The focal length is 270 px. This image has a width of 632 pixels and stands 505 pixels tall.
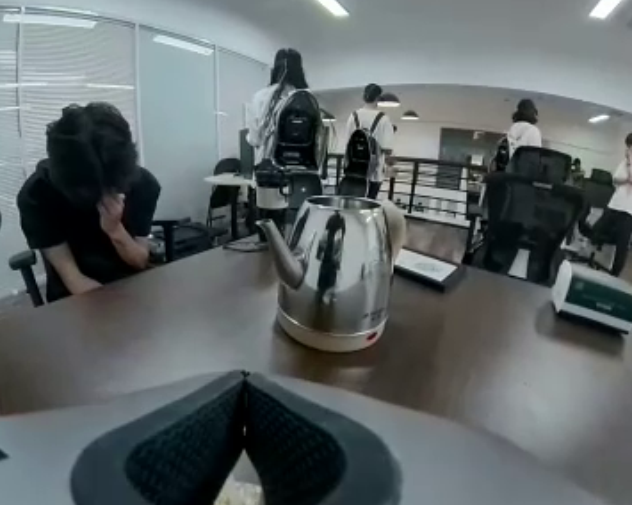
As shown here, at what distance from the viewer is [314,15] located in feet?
11.540

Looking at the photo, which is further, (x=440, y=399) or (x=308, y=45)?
(x=308, y=45)

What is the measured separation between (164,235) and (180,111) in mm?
2201

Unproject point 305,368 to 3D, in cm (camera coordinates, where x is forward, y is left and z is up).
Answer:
(30.0, 0.9, -13.4)

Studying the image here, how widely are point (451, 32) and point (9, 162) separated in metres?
5.245

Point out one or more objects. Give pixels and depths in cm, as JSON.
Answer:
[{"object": "kettle", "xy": [335, 271], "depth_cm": 31.1}]

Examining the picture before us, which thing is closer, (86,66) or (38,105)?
(38,105)

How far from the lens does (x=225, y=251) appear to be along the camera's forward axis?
619 mm

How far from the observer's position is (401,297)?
48.1cm

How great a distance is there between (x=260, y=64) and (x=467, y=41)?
9.653 ft

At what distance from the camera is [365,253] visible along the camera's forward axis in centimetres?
31.0

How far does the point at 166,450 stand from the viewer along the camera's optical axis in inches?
2.32

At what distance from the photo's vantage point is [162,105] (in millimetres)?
2236

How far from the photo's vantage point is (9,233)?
1.248 m

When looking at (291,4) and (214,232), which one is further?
(291,4)

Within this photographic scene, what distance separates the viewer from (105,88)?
5.525ft

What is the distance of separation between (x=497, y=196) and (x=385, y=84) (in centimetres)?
340.7

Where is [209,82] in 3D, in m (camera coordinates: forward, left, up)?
(2.663, 1.172, 2.020)
